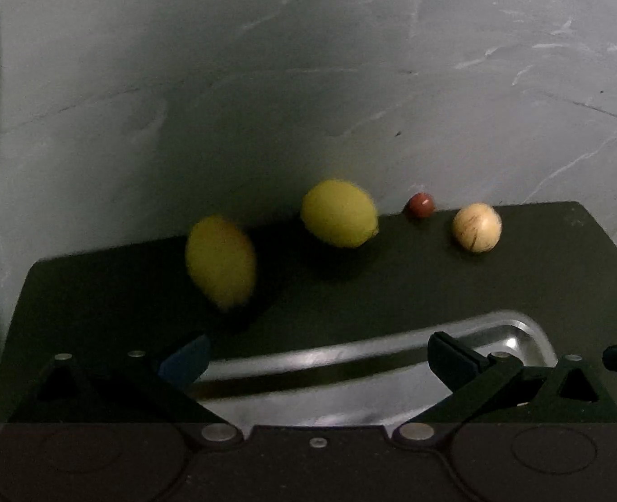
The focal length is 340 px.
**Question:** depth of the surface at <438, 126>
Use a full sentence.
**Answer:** Measured from the camera, the surface at <438, 126> is 25.2 cm away.

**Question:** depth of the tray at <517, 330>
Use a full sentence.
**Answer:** The estimated depth of the tray at <517, 330> from the camera is 21.3 cm.

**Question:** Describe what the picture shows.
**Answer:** A two-fingered gripper hovers over a metal tray on a dark surface, with two yellow fruit-like objects, a small red ball-like object and a pale round object near a grey marbled wall.

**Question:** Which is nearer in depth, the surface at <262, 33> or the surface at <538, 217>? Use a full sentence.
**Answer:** Between the surface at <262, 33> and the surface at <538, 217>, the one closer to the camera is the surface at <262, 33>.

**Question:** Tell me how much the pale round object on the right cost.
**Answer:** I can't tell its price from the photo.

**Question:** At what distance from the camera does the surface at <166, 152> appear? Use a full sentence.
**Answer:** From the lens, the surface at <166, 152> is about 22.8 cm away.

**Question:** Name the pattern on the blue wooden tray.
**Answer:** The tray is silvery metal, not blue wood.

